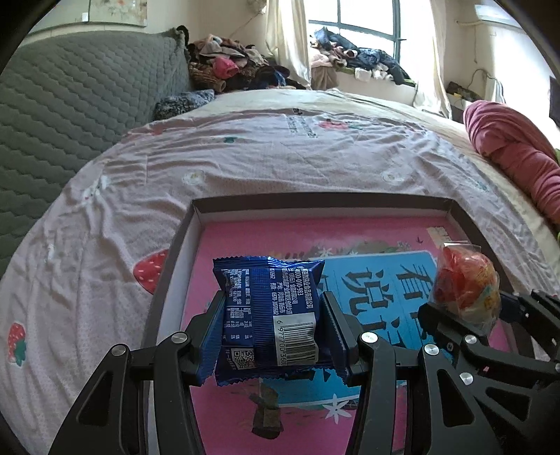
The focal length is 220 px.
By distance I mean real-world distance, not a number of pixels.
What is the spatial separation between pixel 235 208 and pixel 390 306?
164 mm

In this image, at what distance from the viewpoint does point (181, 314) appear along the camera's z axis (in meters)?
0.145

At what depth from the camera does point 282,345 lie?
0.321 feet

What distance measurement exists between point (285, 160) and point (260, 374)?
26.9cm

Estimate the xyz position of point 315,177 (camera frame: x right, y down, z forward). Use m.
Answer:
(0.049, -0.080, 0.264)

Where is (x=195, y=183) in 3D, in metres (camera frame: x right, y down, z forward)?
(-0.105, -0.073, 0.262)

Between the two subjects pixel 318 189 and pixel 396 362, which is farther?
pixel 318 189

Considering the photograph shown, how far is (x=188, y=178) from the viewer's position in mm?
272

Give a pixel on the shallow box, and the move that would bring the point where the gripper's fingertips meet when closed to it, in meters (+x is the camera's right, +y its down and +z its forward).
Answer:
(315, 205), offset (0.038, -0.069, 0.077)

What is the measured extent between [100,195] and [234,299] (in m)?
0.334

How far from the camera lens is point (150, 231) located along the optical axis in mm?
210

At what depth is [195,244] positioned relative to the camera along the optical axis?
18.9cm

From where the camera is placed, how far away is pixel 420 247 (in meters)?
0.185

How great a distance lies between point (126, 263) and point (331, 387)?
0.211m

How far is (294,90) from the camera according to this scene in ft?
3.497

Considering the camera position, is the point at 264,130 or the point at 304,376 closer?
the point at 304,376

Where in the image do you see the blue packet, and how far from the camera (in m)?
(267, 311), 0.107 m

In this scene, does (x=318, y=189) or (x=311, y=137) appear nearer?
(x=318, y=189)

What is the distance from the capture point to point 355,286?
160 mm
